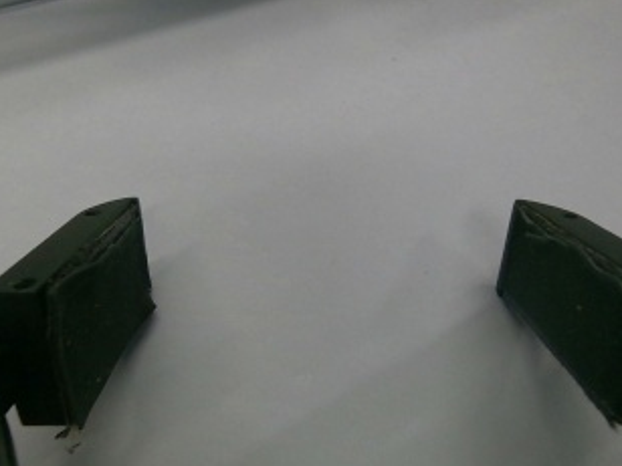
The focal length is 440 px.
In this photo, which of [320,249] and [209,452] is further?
[320,249]

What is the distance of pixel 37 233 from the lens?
108 millimetres

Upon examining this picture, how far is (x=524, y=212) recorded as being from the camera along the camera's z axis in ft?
0.266

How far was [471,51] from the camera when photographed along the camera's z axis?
0.158 m

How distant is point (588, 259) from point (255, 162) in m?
0.085

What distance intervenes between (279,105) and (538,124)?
0.081 meters

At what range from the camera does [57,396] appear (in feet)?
0.197

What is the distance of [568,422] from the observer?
3.55 inches

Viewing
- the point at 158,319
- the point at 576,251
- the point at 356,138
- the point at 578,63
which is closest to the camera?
the point at 576,251

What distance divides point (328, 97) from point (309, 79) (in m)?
0.011

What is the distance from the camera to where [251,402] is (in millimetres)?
89

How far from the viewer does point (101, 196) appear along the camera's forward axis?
115 mm

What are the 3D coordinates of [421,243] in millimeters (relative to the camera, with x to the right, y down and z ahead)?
(28, 3, 112)

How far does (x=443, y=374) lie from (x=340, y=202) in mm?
49

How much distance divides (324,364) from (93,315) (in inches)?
1.87

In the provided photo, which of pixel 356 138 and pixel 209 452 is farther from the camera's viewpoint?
pixel 356 138

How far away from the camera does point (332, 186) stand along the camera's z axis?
0.396 ft

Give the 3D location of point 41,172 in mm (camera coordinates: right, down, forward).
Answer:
(-75, -17, 118)

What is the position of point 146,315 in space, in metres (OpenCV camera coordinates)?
(-0.037, 0.018, 0.096)

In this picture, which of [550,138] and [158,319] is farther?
[550,138]

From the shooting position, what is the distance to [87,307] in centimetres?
6.7

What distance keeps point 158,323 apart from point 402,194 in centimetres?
7.1

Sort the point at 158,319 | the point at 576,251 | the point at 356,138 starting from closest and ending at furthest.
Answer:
1. the point at 576,251
2. the point at 158,319
3. the point at 356,138
